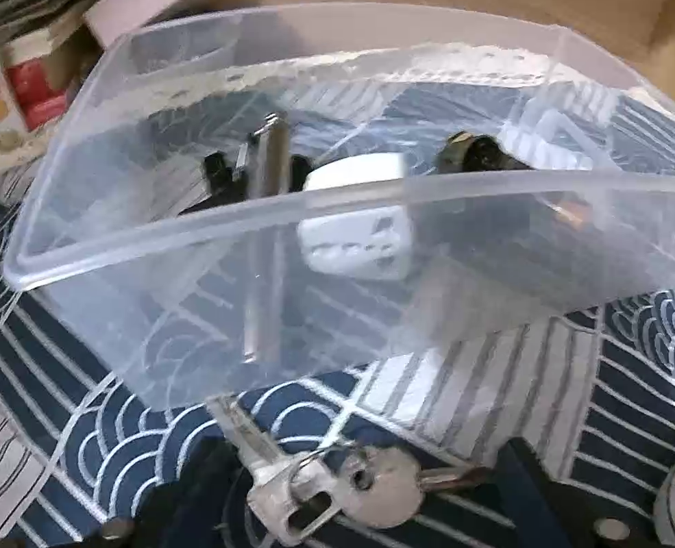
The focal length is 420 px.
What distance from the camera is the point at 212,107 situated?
223 mm

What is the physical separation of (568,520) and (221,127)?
0.774ft

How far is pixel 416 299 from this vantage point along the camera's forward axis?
0.354ft

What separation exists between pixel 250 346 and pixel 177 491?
0.134 ft

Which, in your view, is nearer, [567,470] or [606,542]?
[606,542]

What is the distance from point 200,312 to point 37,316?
0.104m

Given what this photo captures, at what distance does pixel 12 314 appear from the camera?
13.8 cm

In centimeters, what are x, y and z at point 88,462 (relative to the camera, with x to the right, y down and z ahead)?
(-8.0, 5.5, 10.5)

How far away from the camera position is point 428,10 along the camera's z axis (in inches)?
7.43

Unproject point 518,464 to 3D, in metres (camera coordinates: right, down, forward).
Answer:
(0.044, 0.045, 0.088)

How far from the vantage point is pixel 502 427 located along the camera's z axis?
0.119 m

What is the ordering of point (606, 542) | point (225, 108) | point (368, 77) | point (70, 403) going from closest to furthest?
point (606, 542) < point (70, 403) < point (225, 108) < point (368, 77)

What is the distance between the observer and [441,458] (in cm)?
11.2

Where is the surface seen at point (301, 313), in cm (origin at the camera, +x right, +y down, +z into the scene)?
(-0.9, 0.9, 9.8)

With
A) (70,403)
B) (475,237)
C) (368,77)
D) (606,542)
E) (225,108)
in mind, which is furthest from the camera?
(368,77)

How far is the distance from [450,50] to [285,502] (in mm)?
245

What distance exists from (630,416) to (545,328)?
48 millimetres

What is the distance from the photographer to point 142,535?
64 millimetres

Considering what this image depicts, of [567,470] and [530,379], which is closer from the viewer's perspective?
[567,470]

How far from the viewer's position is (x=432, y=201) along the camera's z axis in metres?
0.077

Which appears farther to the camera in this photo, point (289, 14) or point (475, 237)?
point (289, 14)

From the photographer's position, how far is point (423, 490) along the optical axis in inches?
4.17

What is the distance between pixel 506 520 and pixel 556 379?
5.4 centimetres
